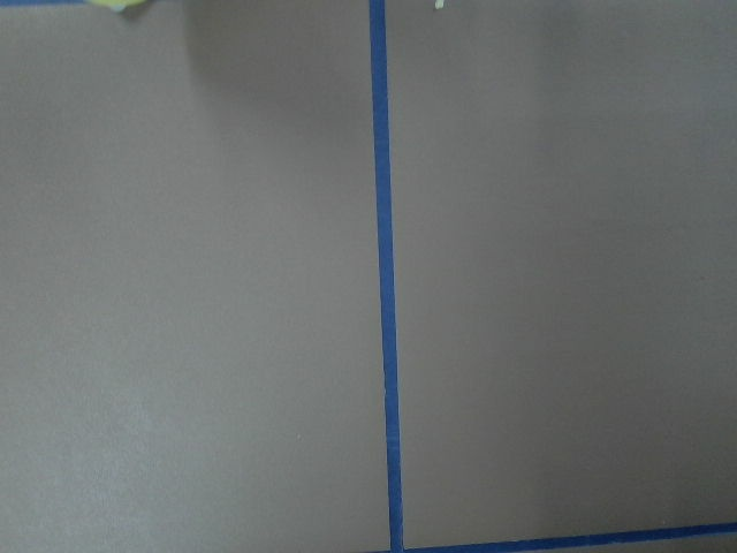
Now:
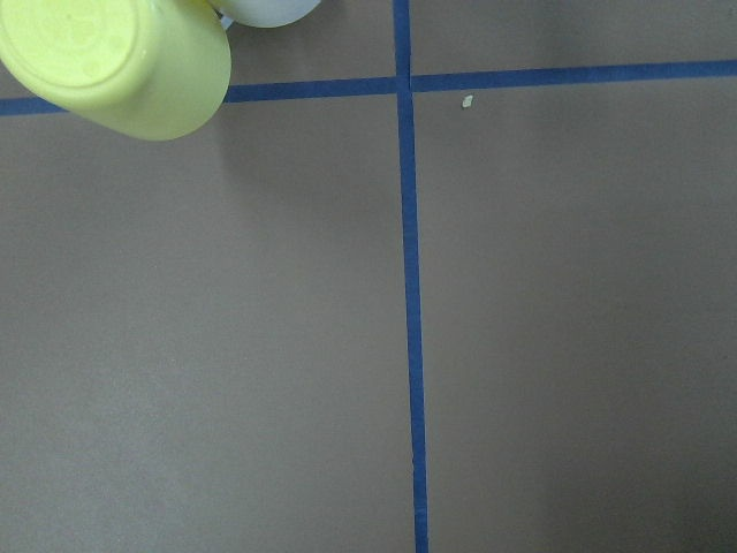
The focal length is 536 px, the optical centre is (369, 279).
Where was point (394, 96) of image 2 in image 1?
out of view
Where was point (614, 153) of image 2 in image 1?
[590, 60]
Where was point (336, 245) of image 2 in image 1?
[305, 153]
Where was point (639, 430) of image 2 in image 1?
[617, 354]
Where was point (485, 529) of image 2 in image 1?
[459, 458]
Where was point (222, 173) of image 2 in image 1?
[187, 73]
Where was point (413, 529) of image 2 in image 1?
[386, 458]
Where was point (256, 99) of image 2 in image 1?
out of view
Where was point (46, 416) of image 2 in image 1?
[2, 333]
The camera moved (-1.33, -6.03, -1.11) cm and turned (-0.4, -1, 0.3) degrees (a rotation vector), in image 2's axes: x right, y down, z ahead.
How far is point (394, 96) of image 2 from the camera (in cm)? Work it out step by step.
Match in image 1: out of view, so can't triangulate
Estimated depth ≈ 33.2 cm
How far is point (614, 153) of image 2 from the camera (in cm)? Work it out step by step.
Match in image 1: (590, 60)
Lens distortion: small
Without the rotation = (590, 60) rotated by (0.4, 1, -0.3) degrees = (601, 53)
Disparity in y = 53 - 153 = -100 px
Pixels from centre = 53 - 279 = -226 px
Depth = (focal length · move down - pixels from centre · move ahead) / disparity = (536 · (-6.03) - (-226) · (-1.11)) / (-100) = (-3232.08 - 250.86) / (-100) = -3482.94 / (-100) = 34.8 cm
